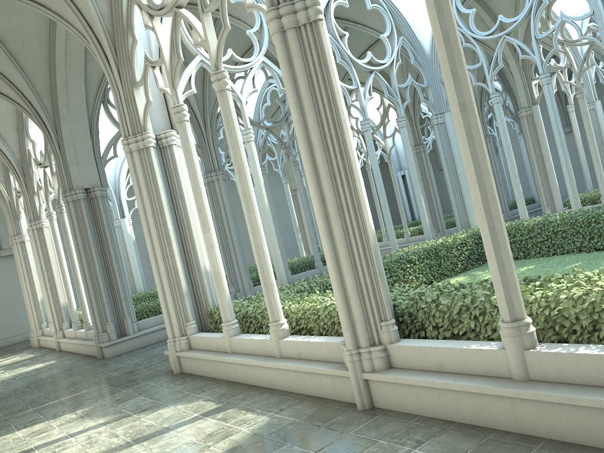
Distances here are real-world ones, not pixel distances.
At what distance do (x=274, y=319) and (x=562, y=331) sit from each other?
351cm

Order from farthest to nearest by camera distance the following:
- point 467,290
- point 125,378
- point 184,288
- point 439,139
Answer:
point 439,139 > point 125,378 > point 184,288 > point 467,290

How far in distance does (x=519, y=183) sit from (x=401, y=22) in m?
5.10

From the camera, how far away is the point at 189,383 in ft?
26.0

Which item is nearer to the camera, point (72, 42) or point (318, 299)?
point (318, 299)

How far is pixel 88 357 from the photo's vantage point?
1313cm

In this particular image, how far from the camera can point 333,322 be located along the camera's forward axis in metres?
6.41

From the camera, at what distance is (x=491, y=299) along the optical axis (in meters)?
4.58

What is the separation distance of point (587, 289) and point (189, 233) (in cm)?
655

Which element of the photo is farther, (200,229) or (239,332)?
(200,229)

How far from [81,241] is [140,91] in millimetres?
5160

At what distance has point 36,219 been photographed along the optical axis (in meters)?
16.2

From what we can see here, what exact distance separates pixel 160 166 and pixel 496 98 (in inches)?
329

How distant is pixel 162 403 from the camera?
714 cm

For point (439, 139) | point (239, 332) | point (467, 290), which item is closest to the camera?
point (467, 290)

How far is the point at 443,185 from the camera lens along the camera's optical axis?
116ft

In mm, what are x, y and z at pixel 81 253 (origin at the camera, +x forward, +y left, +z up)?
(12484, 5258, -655)

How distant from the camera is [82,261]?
12492 millimetres

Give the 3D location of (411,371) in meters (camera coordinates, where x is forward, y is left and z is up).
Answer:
(4.79, -1.00, -1.33)

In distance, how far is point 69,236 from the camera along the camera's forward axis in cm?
1401

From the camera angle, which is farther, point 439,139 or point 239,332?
point 439,139

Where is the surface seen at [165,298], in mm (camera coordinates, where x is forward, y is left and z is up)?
(8849, 2310, -1222)

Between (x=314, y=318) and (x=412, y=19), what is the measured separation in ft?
40.3
